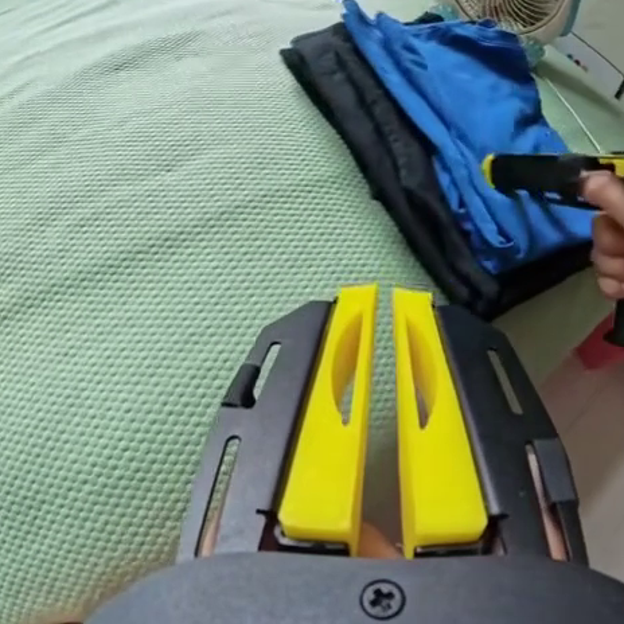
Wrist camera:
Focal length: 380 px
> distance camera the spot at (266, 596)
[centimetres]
4.8 cm.
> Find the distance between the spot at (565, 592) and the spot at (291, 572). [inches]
1.7 in.
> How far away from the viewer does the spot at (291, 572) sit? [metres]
0.050 m.
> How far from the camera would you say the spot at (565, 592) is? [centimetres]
3.9 cm.
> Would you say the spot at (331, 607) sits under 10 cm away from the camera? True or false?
True.
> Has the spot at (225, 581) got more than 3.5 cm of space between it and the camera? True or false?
True.
